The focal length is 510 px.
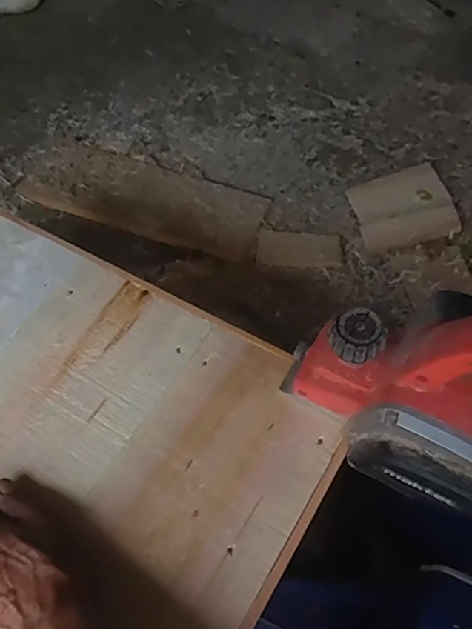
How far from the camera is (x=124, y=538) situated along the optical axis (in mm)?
374

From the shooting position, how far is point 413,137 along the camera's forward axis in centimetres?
115.1

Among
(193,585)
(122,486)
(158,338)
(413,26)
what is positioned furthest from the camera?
(413,26)

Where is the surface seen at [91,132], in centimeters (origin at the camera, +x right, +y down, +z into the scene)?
(-32.6, -40.2, 118.9)

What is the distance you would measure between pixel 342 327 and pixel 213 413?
5.51 inches

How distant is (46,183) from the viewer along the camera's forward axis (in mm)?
1072

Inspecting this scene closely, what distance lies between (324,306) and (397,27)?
88.1 cm

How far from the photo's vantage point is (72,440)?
1.407ft

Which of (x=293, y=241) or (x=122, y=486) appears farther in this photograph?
(x=293, y=241)

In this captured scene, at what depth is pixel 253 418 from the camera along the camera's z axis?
435 millimetres

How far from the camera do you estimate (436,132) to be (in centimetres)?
115.2

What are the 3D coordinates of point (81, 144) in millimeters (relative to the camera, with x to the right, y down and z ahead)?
(-335, -361, 1140)

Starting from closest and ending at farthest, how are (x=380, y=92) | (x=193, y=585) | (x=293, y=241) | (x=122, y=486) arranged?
(x=193, y=585) < (x=122, y=486) < (x=293, y=241) < (x=380, y=92)

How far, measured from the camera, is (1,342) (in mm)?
486

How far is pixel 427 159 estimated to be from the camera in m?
1.111

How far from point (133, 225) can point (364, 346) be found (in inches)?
29.14

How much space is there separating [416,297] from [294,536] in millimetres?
641

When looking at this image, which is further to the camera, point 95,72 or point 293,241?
point 95,72

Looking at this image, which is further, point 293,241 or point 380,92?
point 380,92

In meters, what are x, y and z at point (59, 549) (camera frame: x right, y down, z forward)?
(-0.125, 0.167, 0.343)

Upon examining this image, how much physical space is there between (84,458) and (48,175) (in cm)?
81.7

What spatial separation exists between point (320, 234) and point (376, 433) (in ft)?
2.269

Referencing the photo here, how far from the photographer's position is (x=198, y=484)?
1.322 ft
